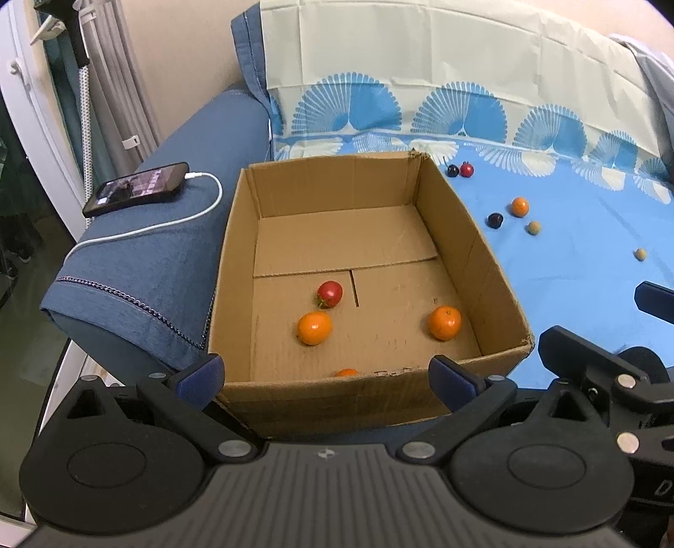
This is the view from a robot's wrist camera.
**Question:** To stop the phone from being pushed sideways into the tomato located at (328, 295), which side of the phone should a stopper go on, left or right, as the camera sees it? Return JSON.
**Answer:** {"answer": "right"}

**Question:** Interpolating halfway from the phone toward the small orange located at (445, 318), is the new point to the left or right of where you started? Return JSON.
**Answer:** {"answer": "right"}

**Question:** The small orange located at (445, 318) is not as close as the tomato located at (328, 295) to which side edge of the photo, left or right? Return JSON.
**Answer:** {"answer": "left"}

